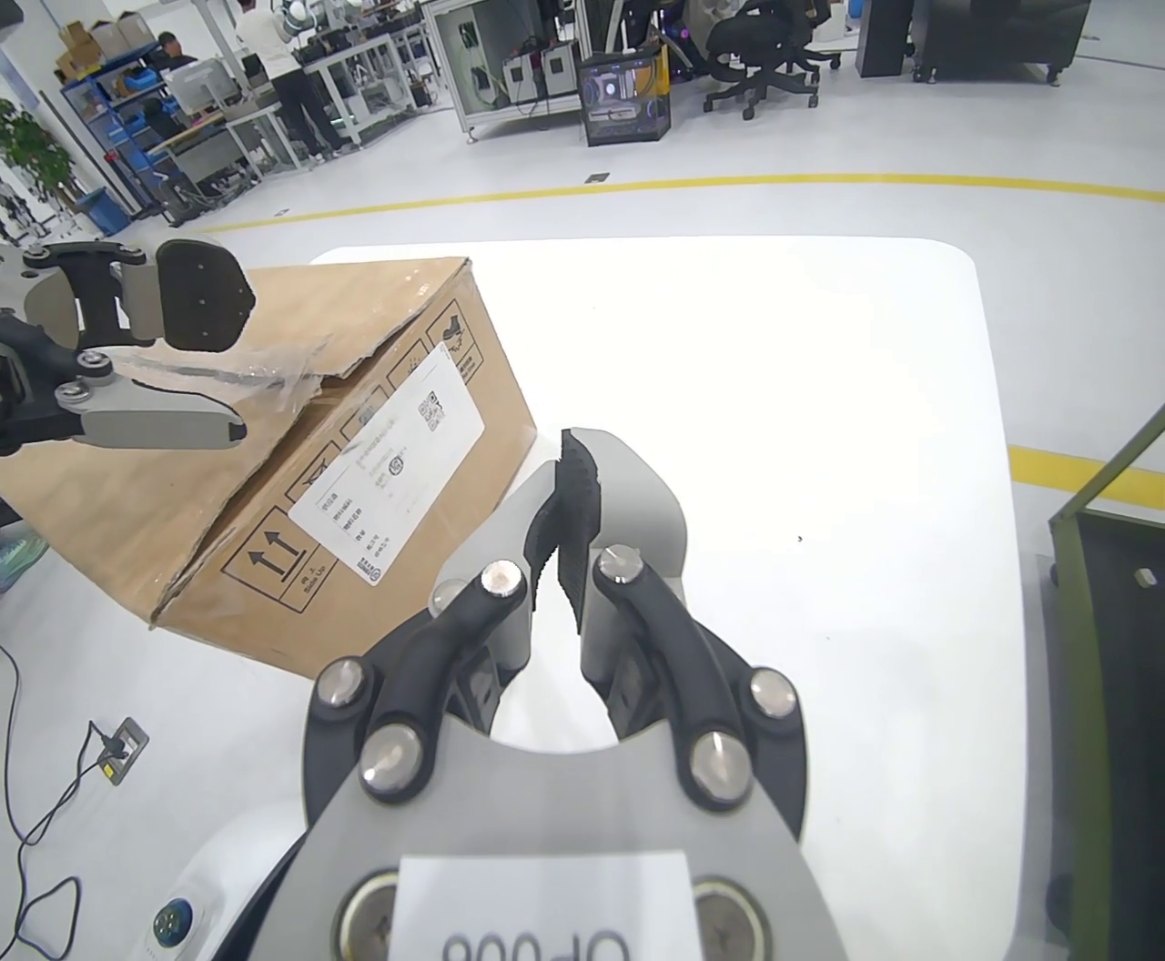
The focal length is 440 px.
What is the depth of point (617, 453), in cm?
10.9
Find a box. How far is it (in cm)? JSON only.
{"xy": [181, 510], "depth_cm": 18.2}
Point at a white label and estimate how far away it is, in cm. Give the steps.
Pixel: (386, 454)
Edges: (330, 550), (466, 386)
Size in the image = √((466 − 330)² + (550 − 386)²) = 213 px
True size ≈ 12.3 cm
Distance = focal length × true size / size in the image = 440 × 12.3 / 213 = 25.4 cm
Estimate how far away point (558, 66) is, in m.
2.809
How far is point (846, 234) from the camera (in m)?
1.543
